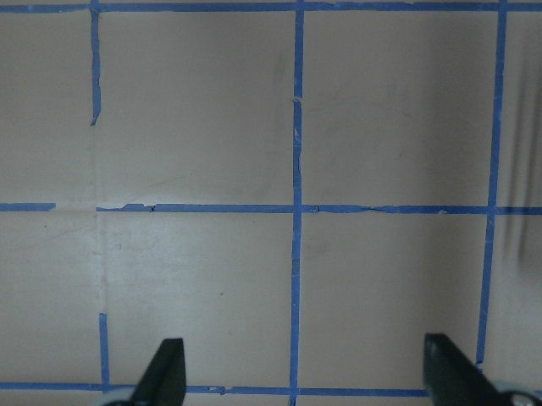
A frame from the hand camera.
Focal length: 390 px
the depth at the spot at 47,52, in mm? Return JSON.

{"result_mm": 471}

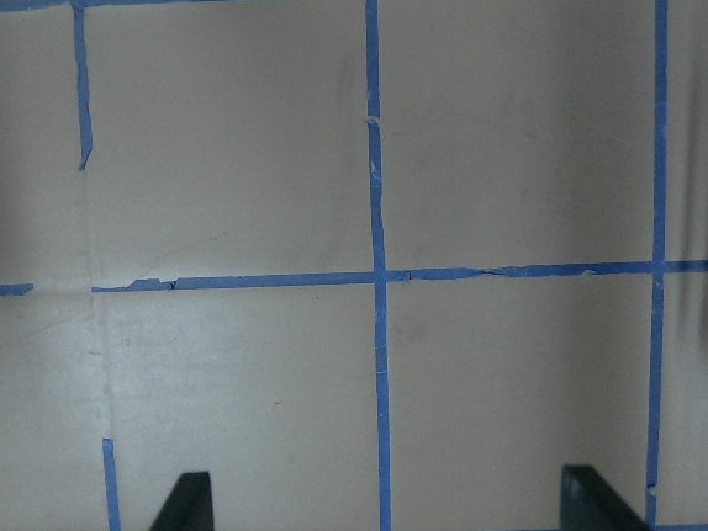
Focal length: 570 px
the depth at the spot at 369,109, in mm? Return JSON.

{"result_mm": 481}

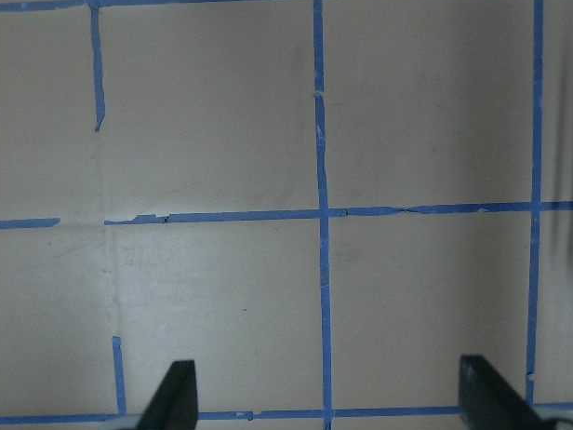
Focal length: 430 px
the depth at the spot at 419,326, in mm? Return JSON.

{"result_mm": 500}

